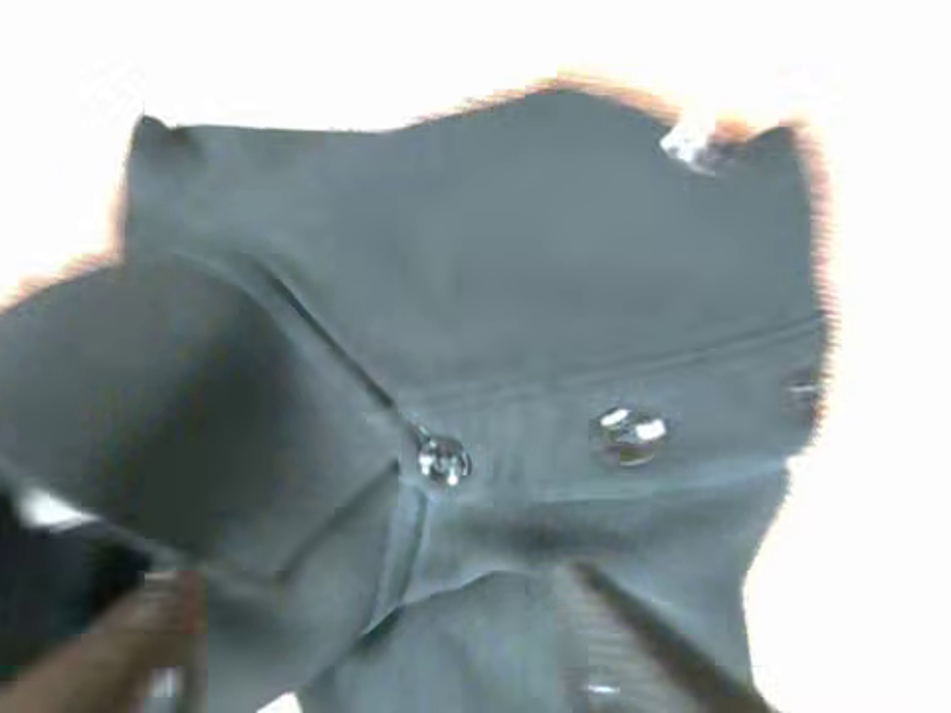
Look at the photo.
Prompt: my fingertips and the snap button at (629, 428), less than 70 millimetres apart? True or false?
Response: false

